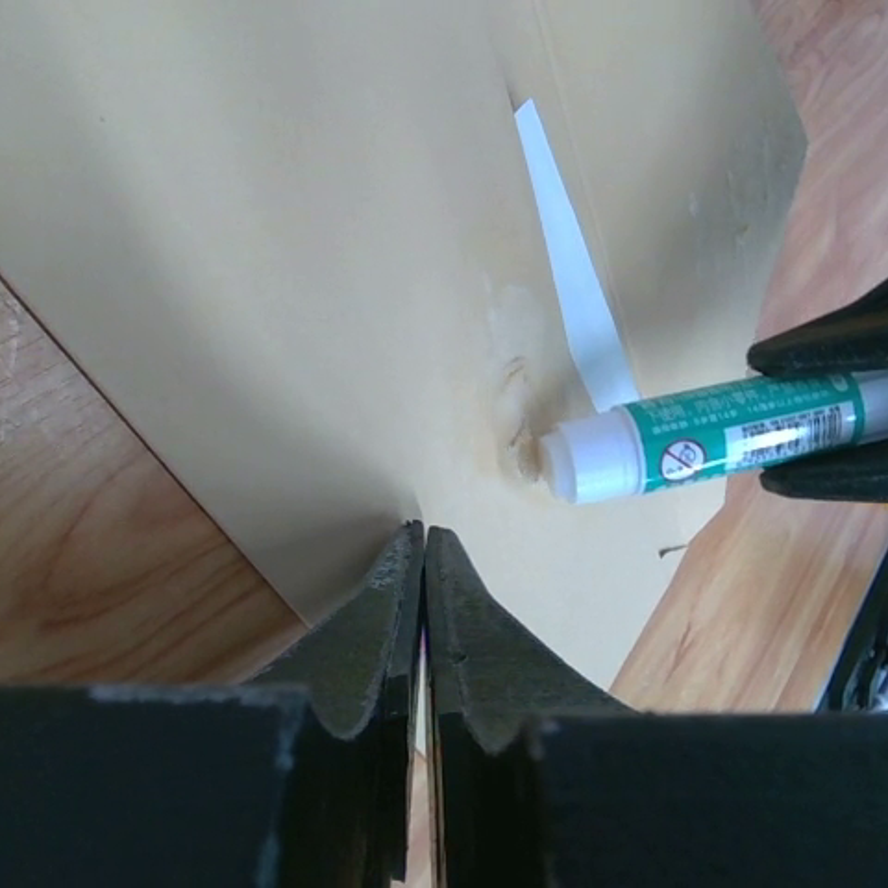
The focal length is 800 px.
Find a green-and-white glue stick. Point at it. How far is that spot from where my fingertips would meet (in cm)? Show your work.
Where the fingertips would meet: pixel (421, 545), depth ≈ 14.9 cm
Green-and-white glue stick: pixel (722, 430), depth ≈ 15.8 cm
Forward = object depth − fingertip depth = 15.8 − 14.9 = 0.9 cm
Right of the fingertips ≈ 6.0 cm
Down from the fingertips ≈ -2.2 cm
Straight-line distance = √(forward² + right² + down²) = √(0.9² + 6.0² + (-2.2)²) = 6.5 cm
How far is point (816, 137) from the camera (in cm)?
29.0
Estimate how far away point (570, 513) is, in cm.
20.0
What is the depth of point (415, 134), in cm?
13.4
